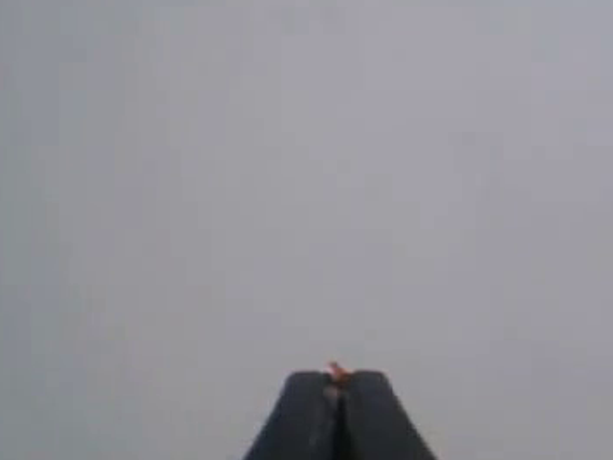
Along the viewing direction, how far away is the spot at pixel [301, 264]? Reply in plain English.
The z-distance from the camera to the spot at pixel [301, 264] is 62.4 cm.
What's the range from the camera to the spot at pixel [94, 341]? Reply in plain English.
The distance between the lens and the spot at pixel [94, 341] is 63.9 cm.
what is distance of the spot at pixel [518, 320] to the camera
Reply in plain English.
The spot at pixel [518, 320] sits 62.4 cm from the camera.
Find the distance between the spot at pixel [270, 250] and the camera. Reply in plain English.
The depth of the spot at pixel [270, 250] is 62.4 cm.
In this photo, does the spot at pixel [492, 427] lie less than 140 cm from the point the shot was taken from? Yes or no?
Yes
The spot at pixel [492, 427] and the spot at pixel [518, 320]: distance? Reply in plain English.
The estimated distance from the spot at pixel [518, 320] to the spot at pixel [492, 427] is 8.4 cm.
